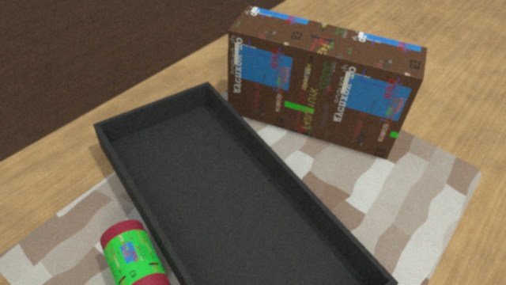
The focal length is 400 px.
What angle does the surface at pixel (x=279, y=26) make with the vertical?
90°

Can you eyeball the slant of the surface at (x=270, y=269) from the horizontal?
0°

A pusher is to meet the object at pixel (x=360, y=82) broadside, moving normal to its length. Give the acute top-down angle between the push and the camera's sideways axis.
73°

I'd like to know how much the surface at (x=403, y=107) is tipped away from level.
90°

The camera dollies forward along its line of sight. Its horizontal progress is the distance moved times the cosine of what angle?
47°

